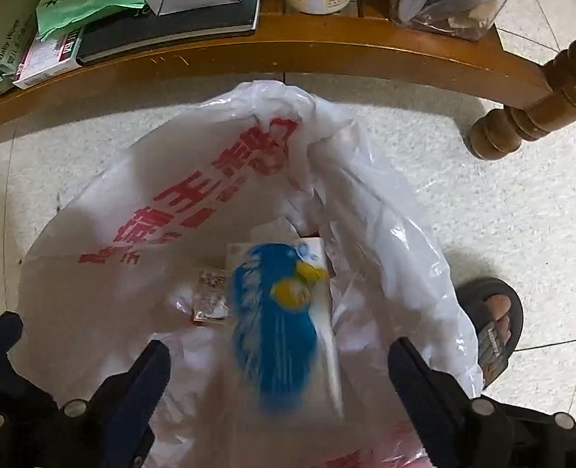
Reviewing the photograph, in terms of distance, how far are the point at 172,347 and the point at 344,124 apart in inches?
9.35

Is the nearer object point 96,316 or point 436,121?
point 96,316

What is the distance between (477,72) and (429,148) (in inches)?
6.64

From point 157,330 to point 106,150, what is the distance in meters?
0.277

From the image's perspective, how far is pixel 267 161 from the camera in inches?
7.55

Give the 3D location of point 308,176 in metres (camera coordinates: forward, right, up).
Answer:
(0.175, 0.012, 0.032)

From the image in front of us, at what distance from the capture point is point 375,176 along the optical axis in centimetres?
12.8

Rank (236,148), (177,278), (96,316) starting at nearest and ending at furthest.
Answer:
(236,148), (96,316), (177,278)

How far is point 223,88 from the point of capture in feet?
1.225

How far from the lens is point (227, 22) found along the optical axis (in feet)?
0.590

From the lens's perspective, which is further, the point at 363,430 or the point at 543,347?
the point at 543,347

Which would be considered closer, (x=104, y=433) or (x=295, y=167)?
(x=104, y=433)

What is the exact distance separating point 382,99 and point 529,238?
0.267 m

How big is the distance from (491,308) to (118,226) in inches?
14.25

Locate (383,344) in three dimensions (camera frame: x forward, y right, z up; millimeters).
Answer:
(203, 66, -75)

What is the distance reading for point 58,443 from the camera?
0.049 meters

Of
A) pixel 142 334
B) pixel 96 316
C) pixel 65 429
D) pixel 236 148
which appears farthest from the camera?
pixel 142 334

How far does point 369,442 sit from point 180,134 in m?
0.203

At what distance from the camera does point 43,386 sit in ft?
0.444

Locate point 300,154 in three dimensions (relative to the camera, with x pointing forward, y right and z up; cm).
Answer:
(15.9, 0.7, 4.1)

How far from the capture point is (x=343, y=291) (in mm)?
255

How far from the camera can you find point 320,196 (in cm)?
18.6

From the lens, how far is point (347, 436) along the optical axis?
0.177 m
